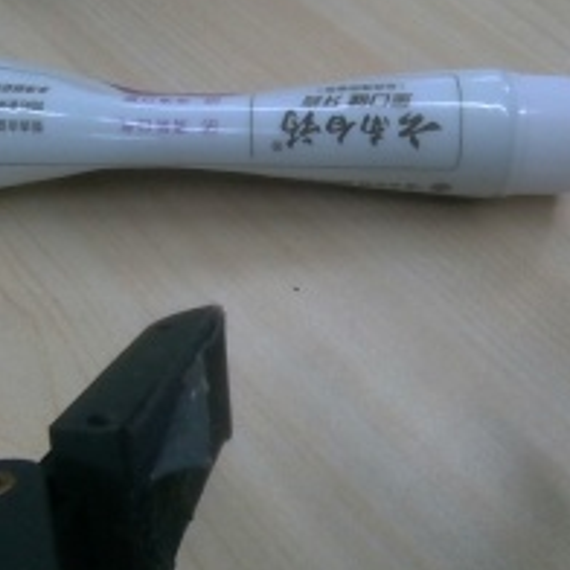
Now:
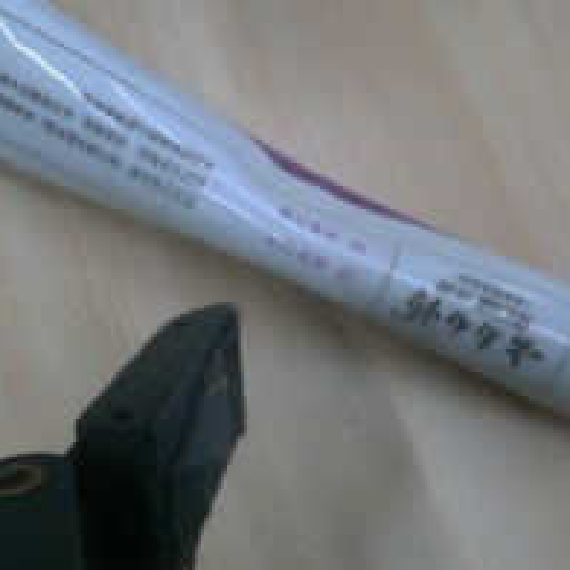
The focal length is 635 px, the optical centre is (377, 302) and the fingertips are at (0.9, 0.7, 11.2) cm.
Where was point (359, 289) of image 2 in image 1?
[230, 135]
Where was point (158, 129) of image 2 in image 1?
out of view
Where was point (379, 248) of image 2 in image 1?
[234, 95]
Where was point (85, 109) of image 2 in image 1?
out of view
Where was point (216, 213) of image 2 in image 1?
[66, 126]
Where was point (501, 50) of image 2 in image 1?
out of view
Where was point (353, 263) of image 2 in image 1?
[213, 114]
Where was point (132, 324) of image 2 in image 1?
[45, 289]
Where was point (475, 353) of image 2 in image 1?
[371, 151]
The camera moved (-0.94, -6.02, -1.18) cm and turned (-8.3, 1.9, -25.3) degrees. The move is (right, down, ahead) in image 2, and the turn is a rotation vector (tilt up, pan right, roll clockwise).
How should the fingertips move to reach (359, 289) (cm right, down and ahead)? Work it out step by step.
Match in image 1: (230, 135)
Lens distortion: small
Corrected for the turn = (230, 135) rotated by (8.3, -1.9, 25.3) degrees = (311, -22)
Shift in y = -22 - 289 = -311 px
Pixels from centre = -22 - 302 = -324 px
Depth = (focal length × move down - pixels from centre × move ahead) / shift = (635 × (-6.02) - (-324) × (-1.18)) / (-311) = (-3822.7 - 382.32) / (-311) = -4205.02 / (-311) = 13.5 cm
Right of the camera = (x - centre x) × depth / focal length = (359 - 377) × 13.5 / 635 = -0.4 cm
Down from the camera = (y - centre y) × depth / focal length = (289 - 302) × 13.5 / 635 = -0.3 cm
From the fingertips = (right, down, depth) - fingertips = (-0.4, -0.3, 13.5) - (0.9, 0.7, 11.2) = (-1.3, -1.0, 2.3) cm
Between the fingers? no
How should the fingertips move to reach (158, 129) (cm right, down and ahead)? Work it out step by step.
Match in image 1: out of view, so can't triangulate
Estimated depth ≈ 13.1 cm
Right of the camera = (x - centre x) × depth / focal length = (158 - 377) × 13.1 / 635 = -4.5 cm
Down from the camera = (y - centre y) × depth / focal length = (129 - 302) × 13.1 / 635 = -3.6 cm
From the fingertips = (right, down, depth) - fingertips = (-4.5, -3.6, 13.1) - (0.9, 0.7, 11.2) = (-5.4, -4.3, 1.9) cm
Between the fingers? no
